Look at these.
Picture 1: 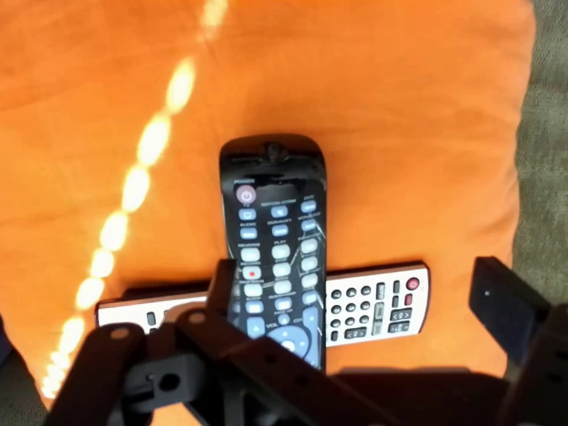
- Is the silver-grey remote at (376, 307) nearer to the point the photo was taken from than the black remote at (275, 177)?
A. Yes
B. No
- B
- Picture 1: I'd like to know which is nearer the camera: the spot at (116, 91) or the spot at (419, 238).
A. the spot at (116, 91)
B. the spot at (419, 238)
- A
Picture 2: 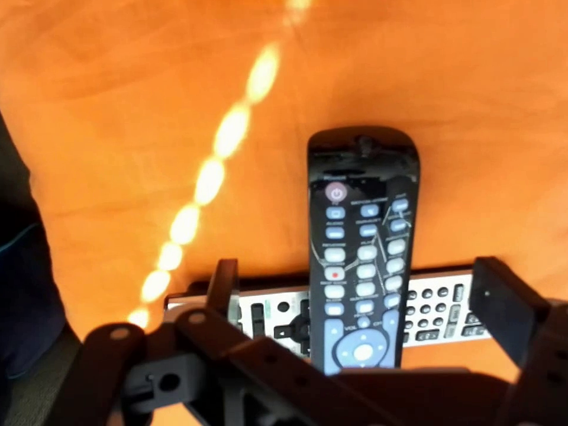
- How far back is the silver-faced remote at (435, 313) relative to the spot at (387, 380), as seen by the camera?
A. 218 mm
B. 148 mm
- B
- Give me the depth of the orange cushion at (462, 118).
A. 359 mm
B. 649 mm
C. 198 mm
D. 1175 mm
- C
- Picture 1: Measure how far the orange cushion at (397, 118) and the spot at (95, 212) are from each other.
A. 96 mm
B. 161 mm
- B
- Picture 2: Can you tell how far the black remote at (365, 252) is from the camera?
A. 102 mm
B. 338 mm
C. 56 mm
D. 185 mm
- D
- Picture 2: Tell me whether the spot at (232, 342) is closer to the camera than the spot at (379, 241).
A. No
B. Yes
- B
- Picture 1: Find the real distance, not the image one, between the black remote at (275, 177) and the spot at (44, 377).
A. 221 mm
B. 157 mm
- A
